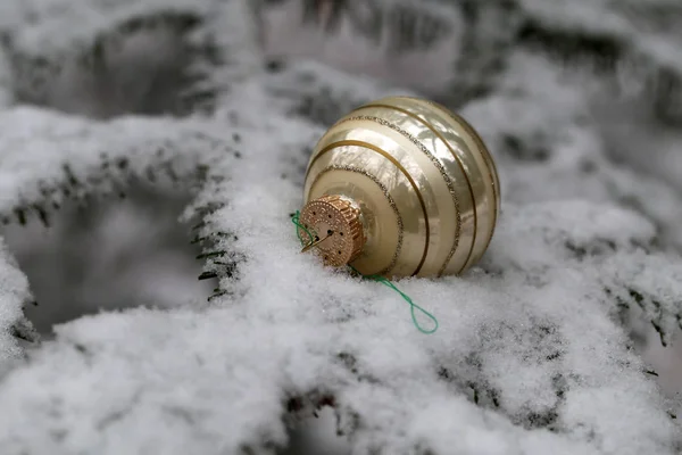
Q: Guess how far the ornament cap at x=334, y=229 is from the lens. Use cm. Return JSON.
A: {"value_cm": 28.7}
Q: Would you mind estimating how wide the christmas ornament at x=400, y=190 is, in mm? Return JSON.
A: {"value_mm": 62}
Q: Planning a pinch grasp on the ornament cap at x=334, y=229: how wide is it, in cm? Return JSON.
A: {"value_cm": 2.2}
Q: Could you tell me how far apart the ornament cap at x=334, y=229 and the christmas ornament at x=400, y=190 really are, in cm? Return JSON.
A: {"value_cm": 2.4}
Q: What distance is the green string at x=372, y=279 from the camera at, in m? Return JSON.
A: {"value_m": 0.299}
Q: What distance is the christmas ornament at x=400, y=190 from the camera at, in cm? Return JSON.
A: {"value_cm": 28.5}
